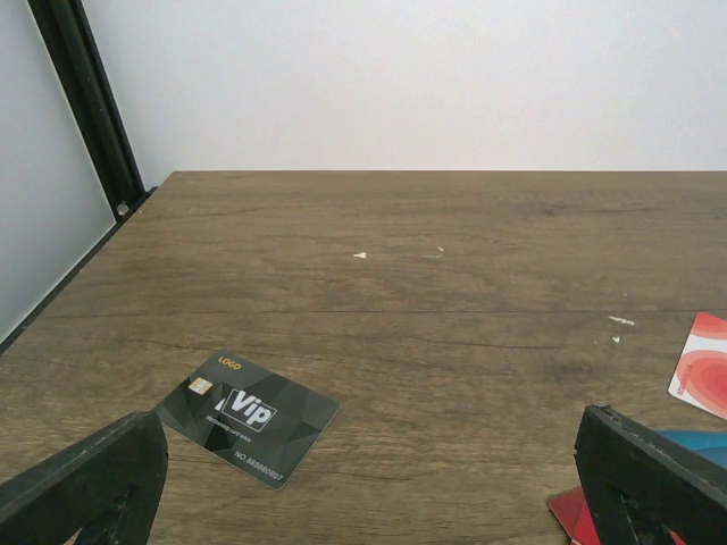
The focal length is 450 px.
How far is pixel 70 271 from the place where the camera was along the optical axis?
16.55 inches

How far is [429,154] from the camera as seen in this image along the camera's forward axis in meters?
0.467

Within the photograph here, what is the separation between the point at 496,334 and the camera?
274 mm

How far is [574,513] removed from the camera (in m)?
0.184

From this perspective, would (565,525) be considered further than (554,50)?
No

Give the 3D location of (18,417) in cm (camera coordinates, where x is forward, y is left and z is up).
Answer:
(23.1, 18.3, -7.4)

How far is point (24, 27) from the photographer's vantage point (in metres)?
0.367

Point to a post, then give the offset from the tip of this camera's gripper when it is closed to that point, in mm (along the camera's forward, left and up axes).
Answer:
[91, 108], offset (331, 269, 198)

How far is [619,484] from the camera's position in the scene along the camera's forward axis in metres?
0.079

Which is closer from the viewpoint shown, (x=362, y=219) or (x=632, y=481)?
(x=632, y=481)

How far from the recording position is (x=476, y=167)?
0.473 m

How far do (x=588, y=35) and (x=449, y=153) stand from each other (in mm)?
160

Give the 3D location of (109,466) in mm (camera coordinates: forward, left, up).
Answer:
(76, 45, -33)

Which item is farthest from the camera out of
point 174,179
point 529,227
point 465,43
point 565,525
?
point 174,179

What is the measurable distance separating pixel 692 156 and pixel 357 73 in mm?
357

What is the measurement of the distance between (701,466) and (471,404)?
171mm

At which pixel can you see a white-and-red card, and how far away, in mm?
(707, 366), 249 mm

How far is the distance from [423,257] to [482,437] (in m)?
0.159

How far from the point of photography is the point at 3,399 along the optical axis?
240mm
